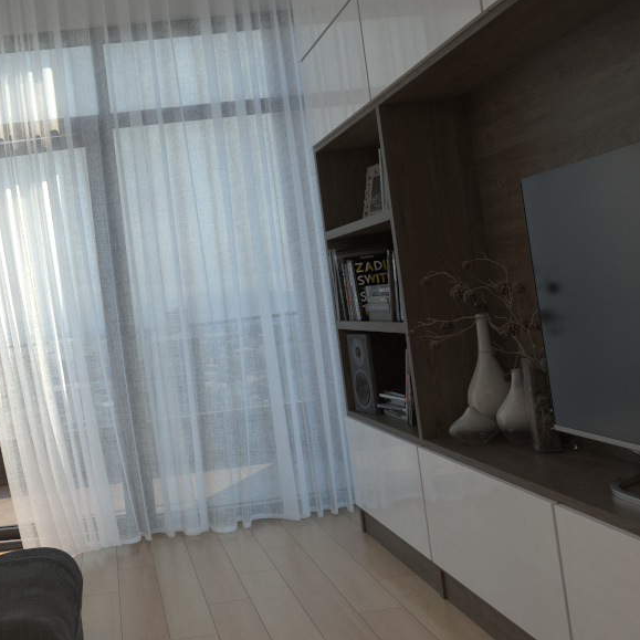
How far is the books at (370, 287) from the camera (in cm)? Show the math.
Edges: (368, 256), (368, 320)
Actual span ~ 26.5 cm
Apparent span = 320 - 256 = 64 px
Focal length ~ 980 px
Depth = focal length * actual span / apparent span = 980 * 26.5 / 64 = 405.8 cm
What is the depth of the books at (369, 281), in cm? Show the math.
Edges: (370, 254), (373, 319)
Actual span ~ 26.3 cm
Apparent span = sqrt((373 - 370)**2 + (319 - 254)**2) = 65 px
Depth = focal length * actual span / apparent span = 980 * 26.3 / 65 = 396.5 cm
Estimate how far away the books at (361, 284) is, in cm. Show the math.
Edges: (364, 255), (364, 320)
Actual span ~ 27.6 cm
Apparent span = 320 - 255 = 65 px
Depth = focal length * actual span / apparent span = 980 * 27.6 / 65 = 416.1 cm
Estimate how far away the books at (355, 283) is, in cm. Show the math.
Edges: (362, 250), (362, 321)
Actual span ~ 30.5 cm
Apparent span = 321 - 250 = 71 px
Depth = focal length * actual span / apparent span = 980 * 30.5 / 71 = 421.0 cm
